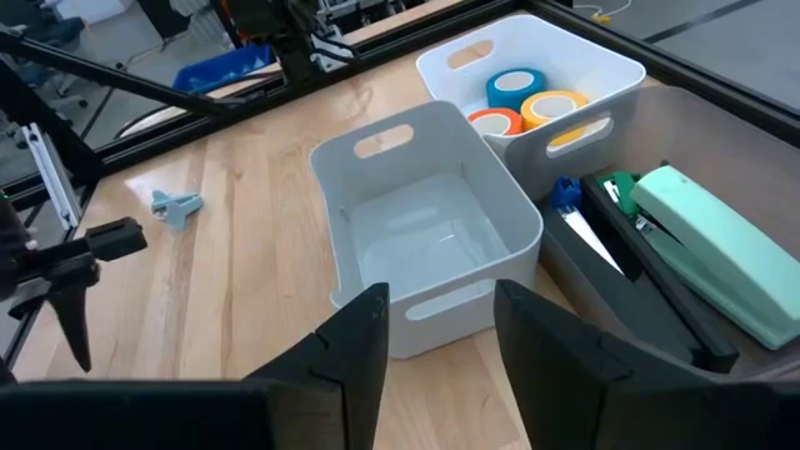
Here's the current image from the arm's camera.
Q1. left or right of the gripper, the mint-green stapler?
A1. The lateral correction needed for the mint-green stapler is to the right.

Q2. How much approach distance remains between the fingertips and the white bin at (434, 219)?
A2. The approach-axis offset between the TCP and the white bin at (434, 219) is 260 millimeters.

Q3. What's the camera depth reading for the mint-green stapler?
A3. Relative to the camera, the mint-green stapler sits at a depth of 232 millimeters.

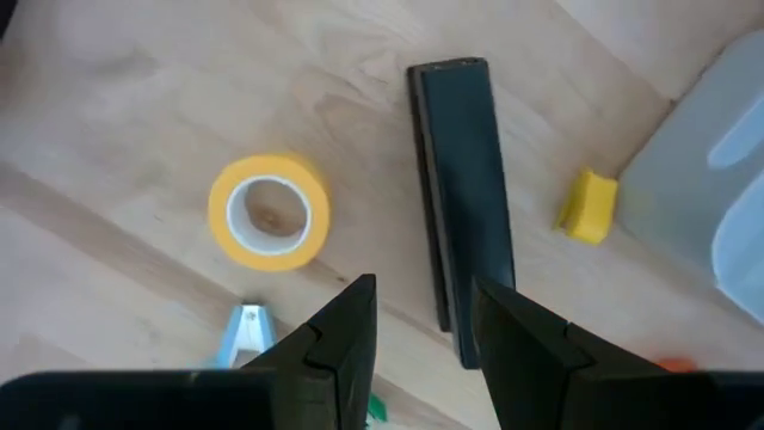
Q4. left or right of the gripper, the small yellow block?
A4. The lateral correction needed for the small yellow block is to the right.

Q5. How much approach distance remains between the fingertips and the small yellow block?
A5. The approach-axis offset between the TCP and the small yellow block is 100 millimeters.

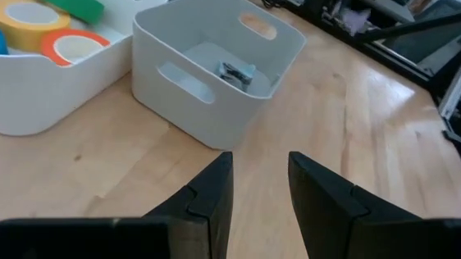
Q6. left or right of the gripper, the tape at (28, 20)?
A6. The lateral correction needed for the tape at (28, 20) is to the left.

Q7. How much approach distance remains between the fingertips and the tape at (28, 20)?
A7. The approach-axis offset between the TCP and the tape at (28, 20) is 162 millimeters.

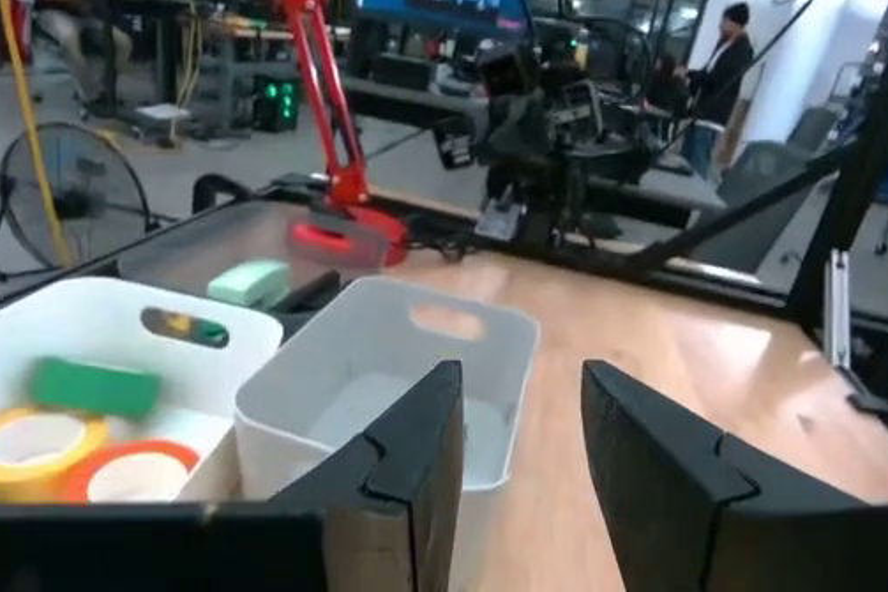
Q8. left or right of the gripper, the tape at (16, 456)?
A8. The lateral correction needed for the tape at (16, 456) is to the left.

Q9. How much approach distance remains between the fingertips and the tape at (16, 456)?
A9. The approach-axis offset between the TCP and the tape at (16, 456) is 132 millimeters.

